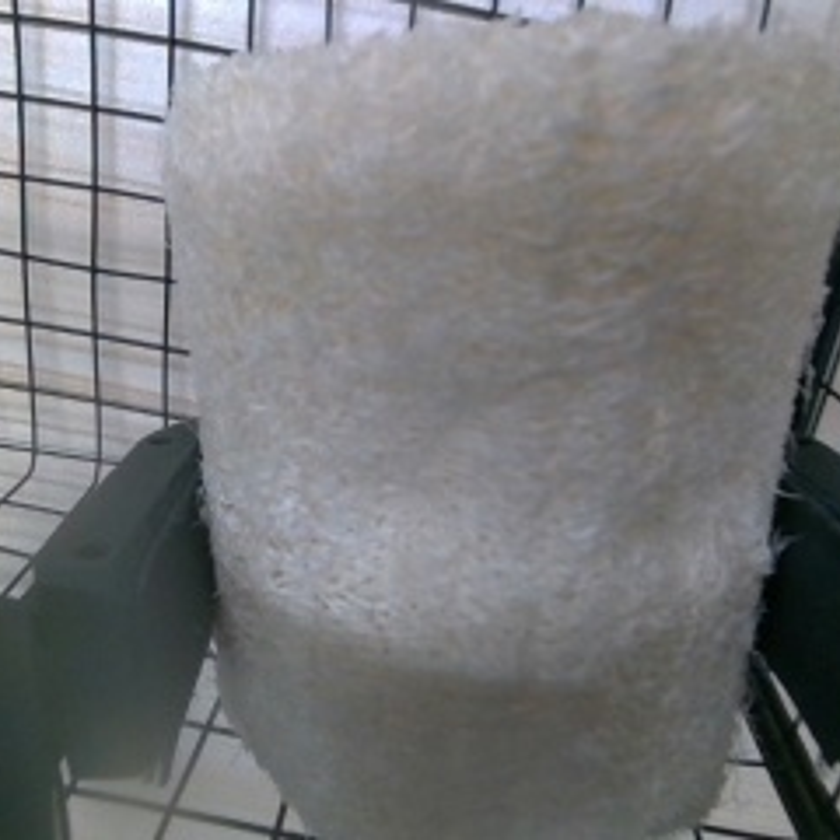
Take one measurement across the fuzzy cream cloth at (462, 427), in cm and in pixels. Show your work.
True size ≈ 5.2 cm
Opposite edges: (201, 427), (785, 427)
Size in pixels = 785 − 201 = 584 px
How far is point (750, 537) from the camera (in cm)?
7.0
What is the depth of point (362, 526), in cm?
6.4
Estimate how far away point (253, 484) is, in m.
0.068
